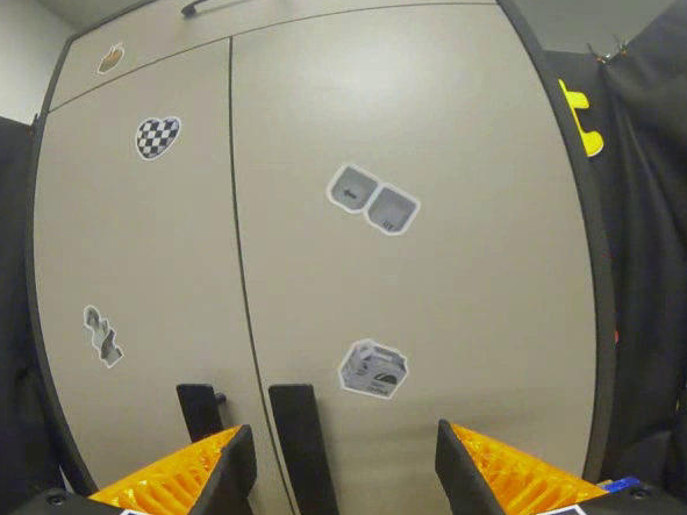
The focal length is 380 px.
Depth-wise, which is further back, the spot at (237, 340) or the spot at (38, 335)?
the spot at (38, 335)
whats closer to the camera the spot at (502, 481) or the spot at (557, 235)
the spot at (502, 481)
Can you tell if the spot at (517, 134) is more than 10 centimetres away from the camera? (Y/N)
Y
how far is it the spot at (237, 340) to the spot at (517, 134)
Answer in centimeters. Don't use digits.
twenty-eight centimetres
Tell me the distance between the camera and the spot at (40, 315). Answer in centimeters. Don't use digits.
thirty-one centimetres
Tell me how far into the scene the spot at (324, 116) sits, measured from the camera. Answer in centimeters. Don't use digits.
twenty-seven centimetres
